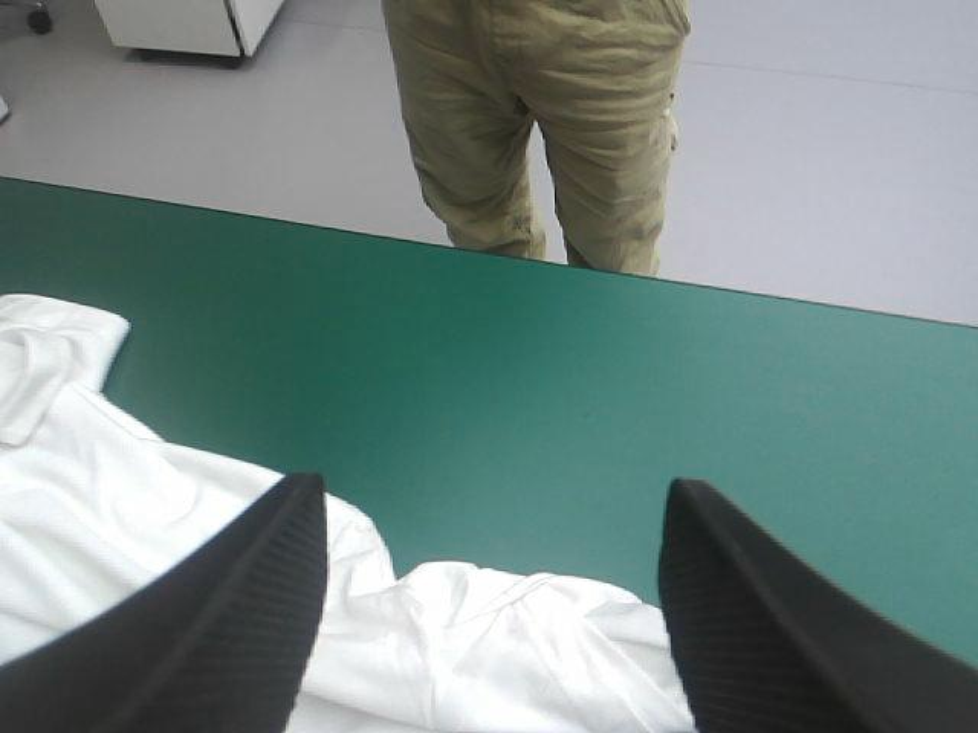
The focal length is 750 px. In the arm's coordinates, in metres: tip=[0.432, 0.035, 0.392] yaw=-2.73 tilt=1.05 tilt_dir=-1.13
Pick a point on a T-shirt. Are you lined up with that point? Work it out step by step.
T-shirt: pixel (136, 504)
Going straight down, the gripper lands: below the picture
Offset right in the picture ≈ -0.224 m
Offset up in the picture ≈ 0.156 m
Picture right, in the arm's axes = (cos(yaw), sin(yaw)) = (cos(-2.73), sin(-2.73)) = (-0.916, -0.400)
Picture up, in the arm's axes = (-sin(yaw), cos(yaw)) = (0.400, -0.916)
Move = offset right · picture right + offset up · picture up = -0.224 · (-0.916, -0.400) + 0.156 · (0.400, -0.916) = (0.268, -0.053) m
New position = tip + move = (0.432, 0.035) + (0.268, -0.053) = (0.700, -0.018) m
Distance to move = √(0.268² + (-0.053)²) = 0.273 m
Lined up (within 0.02 m)? 0.273 ≥ 0.02, so no
